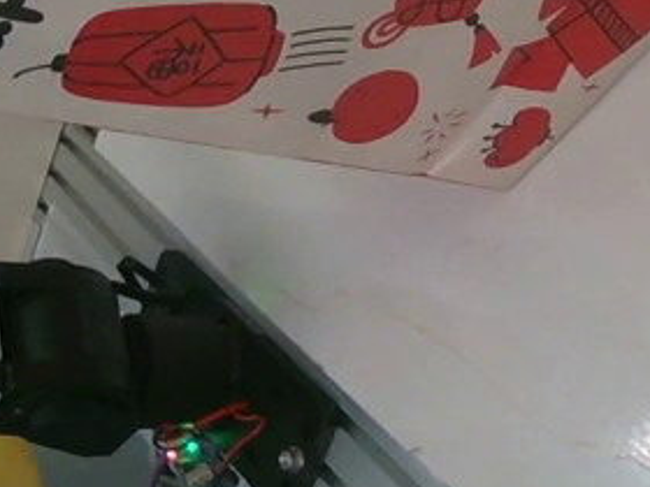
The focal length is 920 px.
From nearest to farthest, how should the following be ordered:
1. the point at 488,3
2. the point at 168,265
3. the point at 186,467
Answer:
the point at 488,3 < the point at 186,467 < the point at 168,265

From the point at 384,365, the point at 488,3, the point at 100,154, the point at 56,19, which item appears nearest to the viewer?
the point at 56,19

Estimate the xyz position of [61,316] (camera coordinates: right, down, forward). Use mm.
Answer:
(-124, 34, 468)

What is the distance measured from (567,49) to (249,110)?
0.126 m

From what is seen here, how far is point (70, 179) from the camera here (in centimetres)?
76.8

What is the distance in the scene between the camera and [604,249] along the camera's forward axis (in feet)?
1.198

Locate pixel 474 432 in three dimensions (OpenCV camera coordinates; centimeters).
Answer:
(6.8, 8.5, 41.3)

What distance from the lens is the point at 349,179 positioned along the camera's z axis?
0.497 meters

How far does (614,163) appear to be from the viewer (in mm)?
364

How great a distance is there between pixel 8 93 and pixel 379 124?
0.424 feet

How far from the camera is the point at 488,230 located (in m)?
0.416

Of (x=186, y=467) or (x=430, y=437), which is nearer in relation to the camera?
(x=430, y=437)

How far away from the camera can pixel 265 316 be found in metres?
0.545

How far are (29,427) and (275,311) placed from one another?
14.2 centimetres

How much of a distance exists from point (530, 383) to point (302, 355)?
16.0cm

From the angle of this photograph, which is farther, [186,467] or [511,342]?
[186,467]

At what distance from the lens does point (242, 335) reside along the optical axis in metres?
0.541

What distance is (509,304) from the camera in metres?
0.403

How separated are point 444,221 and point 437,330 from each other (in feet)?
0.171

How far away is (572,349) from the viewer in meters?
0.375

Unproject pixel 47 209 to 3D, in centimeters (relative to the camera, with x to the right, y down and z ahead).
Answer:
(-22.4, -3.0, 79.6)

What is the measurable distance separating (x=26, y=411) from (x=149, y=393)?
0.213 ft

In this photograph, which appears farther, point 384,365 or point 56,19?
point 384,365
